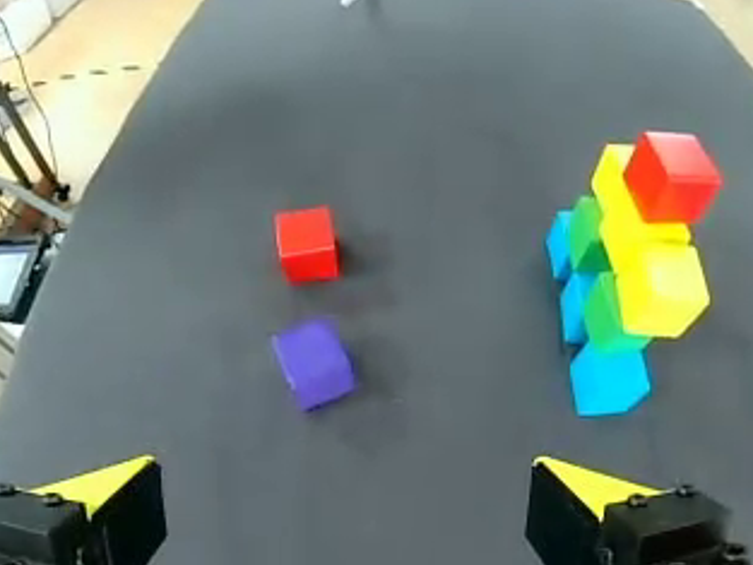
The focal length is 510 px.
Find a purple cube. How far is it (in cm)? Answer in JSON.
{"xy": [309, 352], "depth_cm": 23.5}
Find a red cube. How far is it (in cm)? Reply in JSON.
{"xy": [304, 232], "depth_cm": 27.8}
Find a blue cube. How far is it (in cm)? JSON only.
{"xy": [614, 378], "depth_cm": 22.1}
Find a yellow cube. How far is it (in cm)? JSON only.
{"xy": [662, 294], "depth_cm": 18.0}
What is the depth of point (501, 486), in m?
0.224
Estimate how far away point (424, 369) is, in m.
0.261
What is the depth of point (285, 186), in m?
0.338
